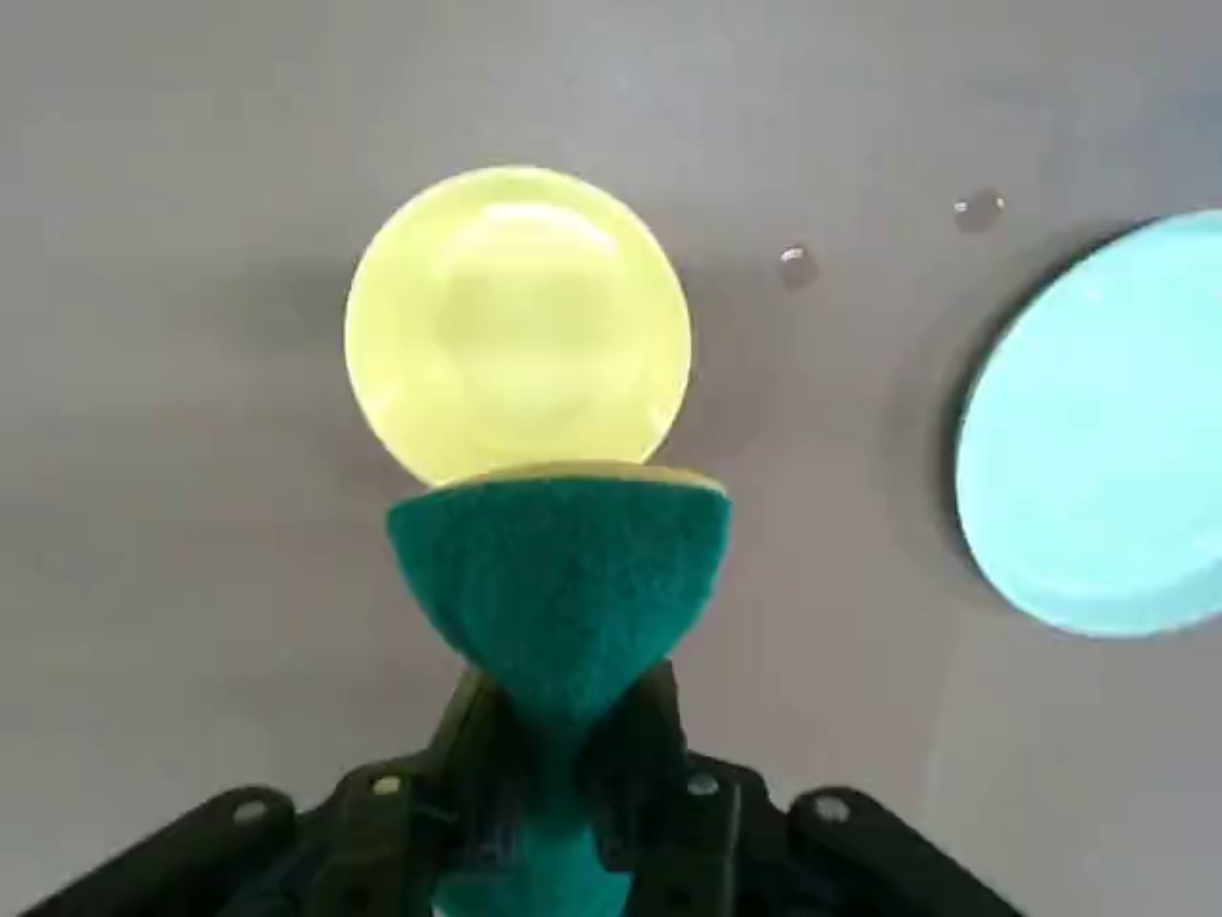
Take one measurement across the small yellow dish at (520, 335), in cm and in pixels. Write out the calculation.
Physical size ≈ 11.7 cm
Edges: (345, 339), (683, 301)
Apparent size = sqrt((683 - 345)^2 + (339 - 301)^2) = 340 px
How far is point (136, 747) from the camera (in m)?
0.36
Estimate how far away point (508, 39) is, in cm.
26.3
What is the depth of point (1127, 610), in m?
0.34
